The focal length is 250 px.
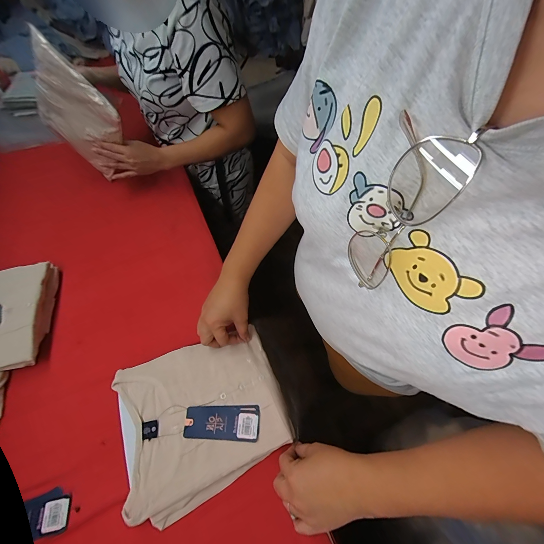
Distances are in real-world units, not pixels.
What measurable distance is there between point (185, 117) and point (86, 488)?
0.775 m

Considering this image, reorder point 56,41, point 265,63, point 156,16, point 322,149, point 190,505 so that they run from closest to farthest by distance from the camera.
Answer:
1. point 322,149
2. point 190,505
3. point 156,16
4. point 56,41
5. point 265,63

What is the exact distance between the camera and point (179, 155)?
65.6 cm

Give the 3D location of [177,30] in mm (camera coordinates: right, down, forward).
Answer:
(-178, -458, 481)

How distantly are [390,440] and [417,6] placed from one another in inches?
40.64

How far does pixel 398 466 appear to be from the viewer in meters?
0.300

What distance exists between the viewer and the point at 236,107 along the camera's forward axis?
582 millimetres

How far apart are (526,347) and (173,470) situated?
18.48 inches

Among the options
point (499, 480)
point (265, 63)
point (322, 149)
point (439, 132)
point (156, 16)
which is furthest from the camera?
point (265, 63)

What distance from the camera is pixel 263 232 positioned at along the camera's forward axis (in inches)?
16.62

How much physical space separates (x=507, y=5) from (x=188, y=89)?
1.955 ft

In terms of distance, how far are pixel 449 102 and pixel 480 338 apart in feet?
0.468

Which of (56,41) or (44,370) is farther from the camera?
(56,41)

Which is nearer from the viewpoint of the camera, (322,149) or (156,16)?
(322,149)

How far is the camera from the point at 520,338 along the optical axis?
0.150 m

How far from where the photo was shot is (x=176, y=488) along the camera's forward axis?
1.263ft

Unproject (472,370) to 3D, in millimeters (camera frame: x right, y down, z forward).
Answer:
(141, 69, 178)

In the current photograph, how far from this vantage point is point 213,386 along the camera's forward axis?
1.475 feet

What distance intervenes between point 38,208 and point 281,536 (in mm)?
1000

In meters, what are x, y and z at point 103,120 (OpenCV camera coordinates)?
(-0.375, -0.338, 0.565)

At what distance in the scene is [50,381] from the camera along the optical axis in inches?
18.68

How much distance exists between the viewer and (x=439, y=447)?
0.973 ft

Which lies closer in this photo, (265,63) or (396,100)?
(396,100)
